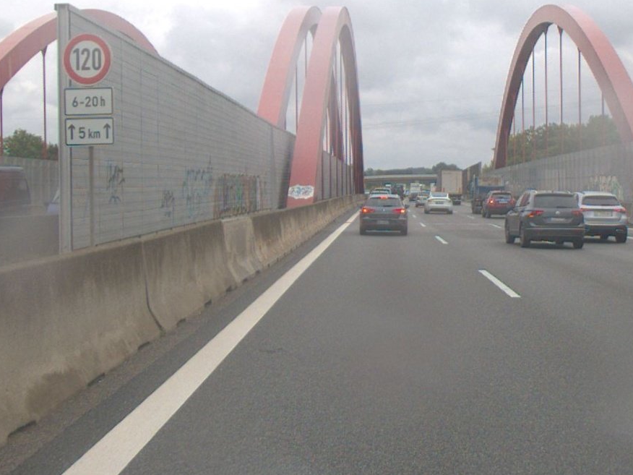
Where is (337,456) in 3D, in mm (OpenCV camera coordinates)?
(130, 1229, 6941)

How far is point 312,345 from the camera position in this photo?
11985 mm

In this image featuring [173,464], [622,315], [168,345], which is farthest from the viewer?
[622,315]

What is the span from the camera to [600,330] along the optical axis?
13.2 m

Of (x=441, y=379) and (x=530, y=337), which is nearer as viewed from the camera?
(x=441, y=379)

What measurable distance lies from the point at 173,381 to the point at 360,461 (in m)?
3.19

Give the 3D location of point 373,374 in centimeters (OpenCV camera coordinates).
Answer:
(49, 111, 997)

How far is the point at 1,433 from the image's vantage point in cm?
717

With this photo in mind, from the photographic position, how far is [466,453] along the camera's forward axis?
275 inches

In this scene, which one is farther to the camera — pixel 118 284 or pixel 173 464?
pixel 118 284

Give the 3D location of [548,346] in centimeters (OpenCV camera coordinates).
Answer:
(234, 105, 1169)

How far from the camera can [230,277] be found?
59.4ft

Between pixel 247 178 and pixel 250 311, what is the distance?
32.0 metres

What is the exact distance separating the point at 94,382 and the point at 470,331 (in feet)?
16.2

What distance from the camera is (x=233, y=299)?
660 inches

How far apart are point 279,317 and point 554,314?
11.5ft

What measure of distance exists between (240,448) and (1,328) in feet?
5.65

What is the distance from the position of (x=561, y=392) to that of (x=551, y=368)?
1.33 meters

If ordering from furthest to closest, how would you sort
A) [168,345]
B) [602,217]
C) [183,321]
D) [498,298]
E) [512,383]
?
[602,217]
[498,298]
[183,321]
[168,345]
[512,383]

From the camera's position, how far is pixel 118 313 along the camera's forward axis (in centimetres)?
1097

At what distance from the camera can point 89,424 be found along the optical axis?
25.9 feet

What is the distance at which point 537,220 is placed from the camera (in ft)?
107

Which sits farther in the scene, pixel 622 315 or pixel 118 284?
pixel 622 315
